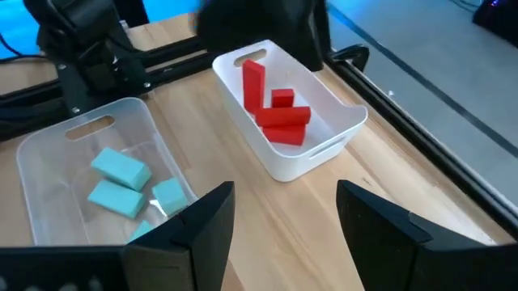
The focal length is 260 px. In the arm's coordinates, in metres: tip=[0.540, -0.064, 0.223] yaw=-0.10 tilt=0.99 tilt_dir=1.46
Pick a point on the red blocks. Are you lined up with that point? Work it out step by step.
Red blocks: at (273, 113)
Spot straight below the gripper: (269, 281)
Error right in the image ≈ 0.004 m
Error up in the image ≈ 0.199 m
Image right, in the arm's axes = (cos(yaw), sin(yaw)) = (cos(-0.10), sin(-0.10)) = (0.995, -0.100)
Image up, in the arm's axes = (-sin(yaw), cos(yaw)) = (0.100, 0.995)
Move = error right · image right + error up · image up = 0.004 · (0.995, -0.100) + 0.199 · (0.100, 0.995) = (0.024, 0.198) m
Goal = tip + move = (0.540, -0.064) + (0.024, 0.198) = (0.564, 0.134) m
Length of the move = √(0.024² + 0.198²) = 0.199 m
Lined up (within 0.02 m)? 0.199 ≥ 0.02, so no
